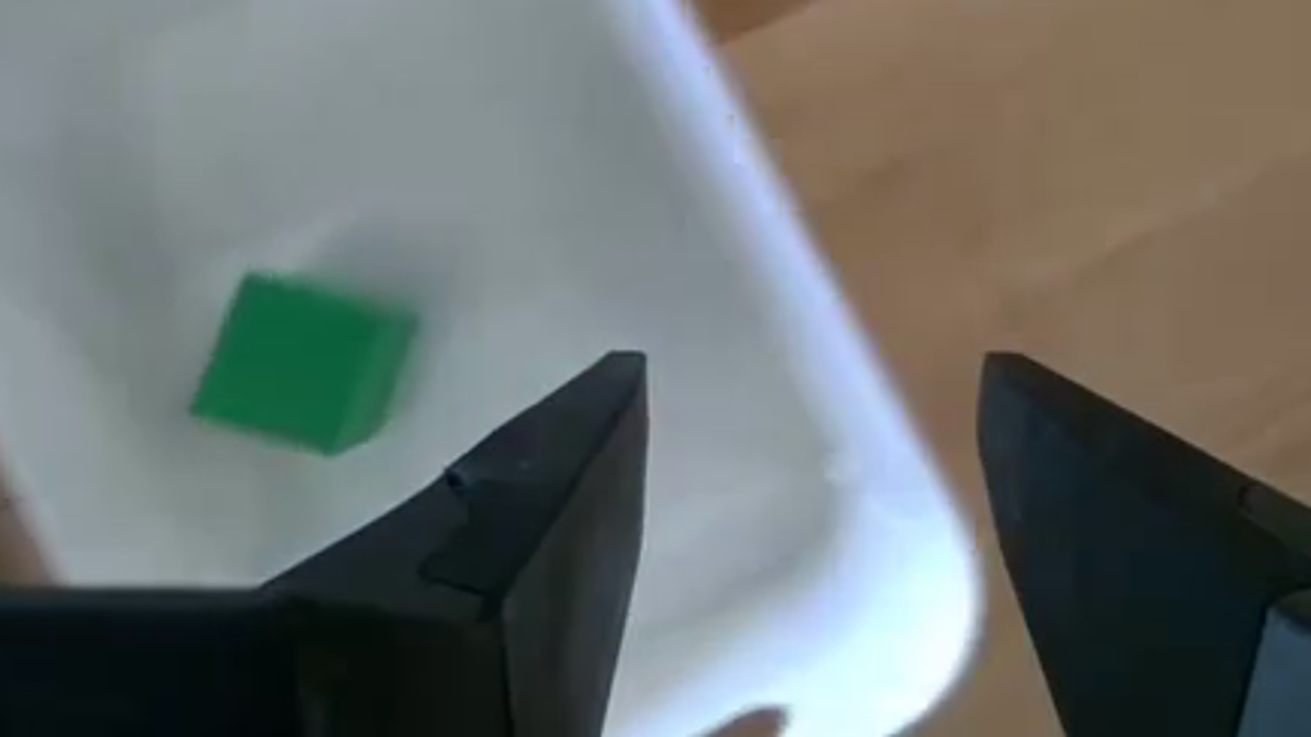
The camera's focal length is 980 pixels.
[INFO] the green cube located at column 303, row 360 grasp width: 1.5 inches
